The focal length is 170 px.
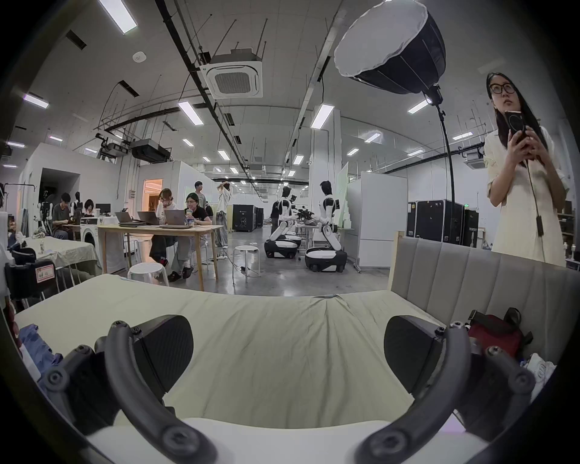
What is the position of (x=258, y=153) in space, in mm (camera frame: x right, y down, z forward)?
(-1688, -4202, 8528)

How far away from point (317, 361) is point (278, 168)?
9.085 metres

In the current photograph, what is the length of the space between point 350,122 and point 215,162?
6.954m

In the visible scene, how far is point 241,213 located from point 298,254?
4850 mm

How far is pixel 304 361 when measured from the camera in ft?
1.391

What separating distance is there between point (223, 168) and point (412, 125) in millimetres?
9204

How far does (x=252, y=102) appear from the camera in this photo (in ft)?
16.250

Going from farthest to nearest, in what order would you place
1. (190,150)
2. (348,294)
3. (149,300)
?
(190,150), (348,294), (149,300)

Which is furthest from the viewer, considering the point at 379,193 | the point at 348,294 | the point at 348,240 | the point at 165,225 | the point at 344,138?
the point at 344,138

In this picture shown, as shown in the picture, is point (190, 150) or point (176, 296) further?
point (190, 150)

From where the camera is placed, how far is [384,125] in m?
5.532

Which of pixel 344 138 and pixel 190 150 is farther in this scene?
pixel 190 150

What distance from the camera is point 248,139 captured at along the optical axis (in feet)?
25.522

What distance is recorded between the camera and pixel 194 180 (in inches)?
276.28

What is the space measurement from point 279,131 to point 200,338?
816.2 cm

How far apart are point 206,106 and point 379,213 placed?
15.213 feet

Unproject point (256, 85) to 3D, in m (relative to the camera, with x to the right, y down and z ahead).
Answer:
(-0.595, -2.623, 2.309)

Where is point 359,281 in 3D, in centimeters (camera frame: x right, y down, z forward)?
(104.3, 73.0, 237.5)

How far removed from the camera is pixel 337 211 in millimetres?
3222

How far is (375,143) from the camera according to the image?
21.650ft

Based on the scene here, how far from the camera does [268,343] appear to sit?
499 millimetres

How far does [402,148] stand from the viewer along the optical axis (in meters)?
6.401

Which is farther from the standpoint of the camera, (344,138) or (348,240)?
(344,138)
